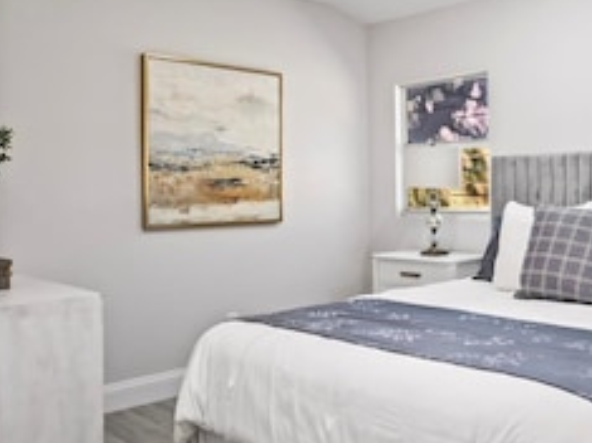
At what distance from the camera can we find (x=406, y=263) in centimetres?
438

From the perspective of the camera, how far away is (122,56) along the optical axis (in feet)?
12.7

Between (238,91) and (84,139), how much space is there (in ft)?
3.49

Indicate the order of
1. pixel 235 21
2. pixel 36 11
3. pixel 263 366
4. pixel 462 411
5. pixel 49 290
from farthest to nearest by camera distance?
pixel 235 21 > pixel 36 11 > pixel 49 290 > pixel 263 366 > pixel 462 411

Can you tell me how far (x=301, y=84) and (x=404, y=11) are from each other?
945 mm

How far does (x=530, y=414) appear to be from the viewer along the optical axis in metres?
1.56

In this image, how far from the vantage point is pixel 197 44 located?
13.7 feet

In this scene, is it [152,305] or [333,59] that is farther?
[333,59]

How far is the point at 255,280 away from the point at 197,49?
61.2 inches

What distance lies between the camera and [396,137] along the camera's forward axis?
5053 millimetres

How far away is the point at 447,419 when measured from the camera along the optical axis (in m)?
1.68

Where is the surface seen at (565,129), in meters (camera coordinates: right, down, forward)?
(1.67, -0.57, 4.00)

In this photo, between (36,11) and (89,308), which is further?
(36,11)

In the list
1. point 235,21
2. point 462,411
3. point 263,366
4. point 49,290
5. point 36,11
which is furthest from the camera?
point 235,21

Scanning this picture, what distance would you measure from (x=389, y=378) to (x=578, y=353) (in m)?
0.59

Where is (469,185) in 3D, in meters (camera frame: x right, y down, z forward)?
(1.23, -0.27, 4.63)

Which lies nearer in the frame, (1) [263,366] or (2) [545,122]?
(1) [263,366]

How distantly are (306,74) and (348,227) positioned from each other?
3.96 ft

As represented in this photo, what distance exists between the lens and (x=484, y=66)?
4.41 m

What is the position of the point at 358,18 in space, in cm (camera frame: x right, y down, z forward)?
(49, -156, 503)

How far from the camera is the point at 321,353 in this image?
6.96ft

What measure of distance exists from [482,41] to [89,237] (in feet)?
9.22

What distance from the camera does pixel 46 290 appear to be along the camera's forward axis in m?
2.71
